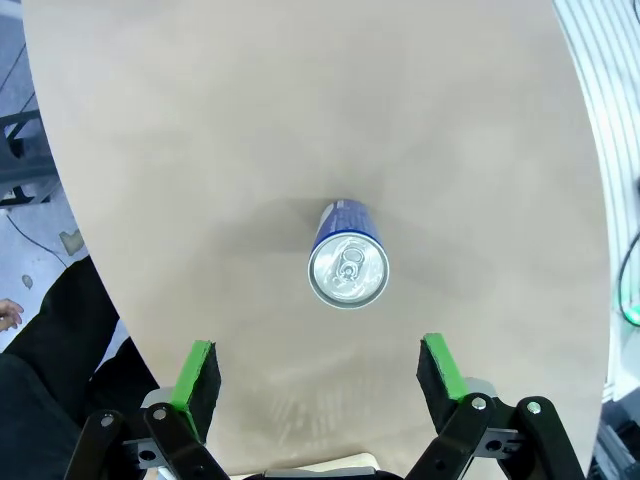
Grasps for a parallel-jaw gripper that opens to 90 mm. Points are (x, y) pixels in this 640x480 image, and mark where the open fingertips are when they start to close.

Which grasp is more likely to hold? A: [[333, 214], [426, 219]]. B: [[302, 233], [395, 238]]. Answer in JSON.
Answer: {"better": "B", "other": "finger_hits_object"}

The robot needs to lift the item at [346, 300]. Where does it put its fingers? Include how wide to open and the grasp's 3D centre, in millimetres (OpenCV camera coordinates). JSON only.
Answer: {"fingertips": [[297, 260], [398, 253]], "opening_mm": 72, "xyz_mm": [21, 7, 257]}

